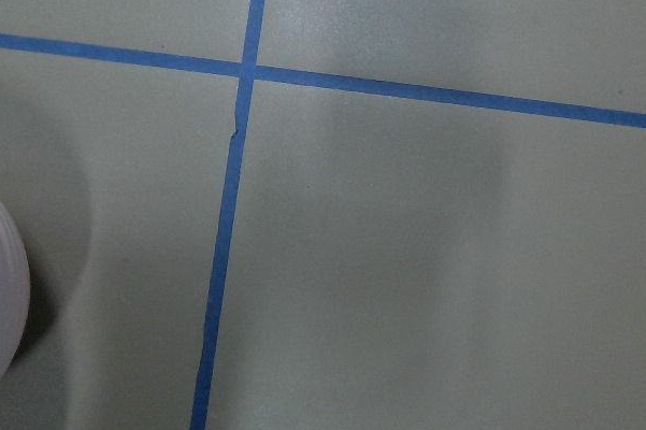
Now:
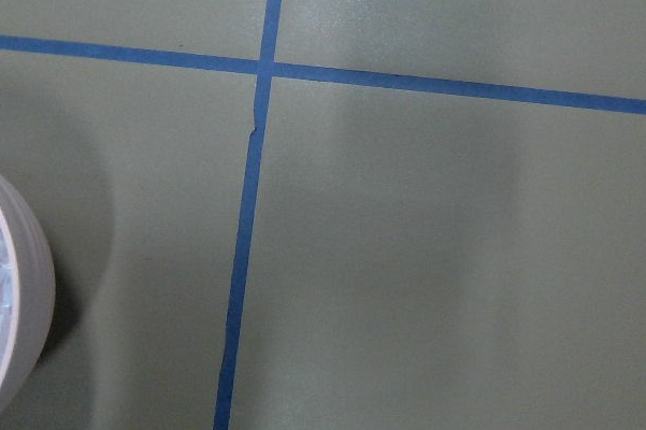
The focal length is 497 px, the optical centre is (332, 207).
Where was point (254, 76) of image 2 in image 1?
[235, 79]
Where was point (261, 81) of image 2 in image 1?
[243, 83]
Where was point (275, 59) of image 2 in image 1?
[257, 62]
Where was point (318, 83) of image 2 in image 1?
[300, 87]
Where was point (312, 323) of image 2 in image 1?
[290, 326]
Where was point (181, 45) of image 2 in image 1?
[162, 46]
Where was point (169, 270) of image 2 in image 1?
[147, 272]
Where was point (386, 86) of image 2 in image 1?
[367, 92]
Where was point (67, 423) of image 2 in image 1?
[40, 425]
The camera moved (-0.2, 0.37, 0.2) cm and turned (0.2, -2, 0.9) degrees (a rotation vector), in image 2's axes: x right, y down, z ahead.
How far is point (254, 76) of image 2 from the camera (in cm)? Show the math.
Match in image 1: (235, 79)
Lens distortion: small
Without the rotation = (235, 79) rotated by (-0.2, 2, -0.9) degrees = (251, 83)
Shift in y = 83 - 76 = 7 px, too small to triangulate
Depth by eye ~ 34.3 cm
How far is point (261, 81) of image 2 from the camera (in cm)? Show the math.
Match in image 1: (243, 83)
Lens distortion: small
Without the rotation = (243, 83) rotated by (-0.2, 2, -0.9) degrees = (259, 87)
Shift in y = 87 - 81 = 6 px, too small to triangulate
Depth by eye ~ 34.2 cm
